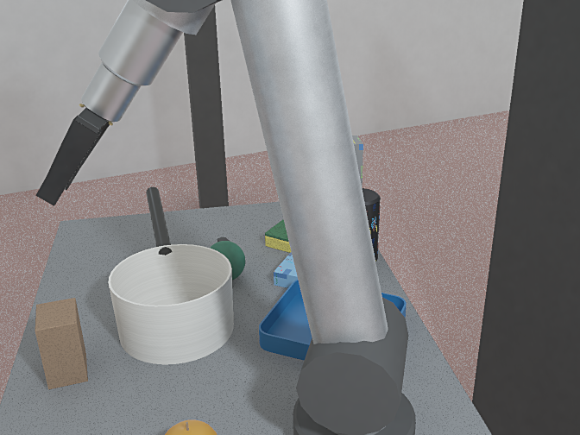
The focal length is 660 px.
Along the camera's viewing axis, the pot at x=172, y=285 is 102.5 cm out.
The camera's distance to the surface at x=314, y=109 comes out to 57.0 cm.
The camera is separated from the surface at x=533, y=144 by 129.2 cm.
Of the two, the surface at x=450, y=249 and the surface at x=229, y=354, the one nearest the camera is the surface at x=229, y=354.
The real-world distance between the box at x=61, y=343 and the pot at x=172, y=285 is approximately 22.7 cm.
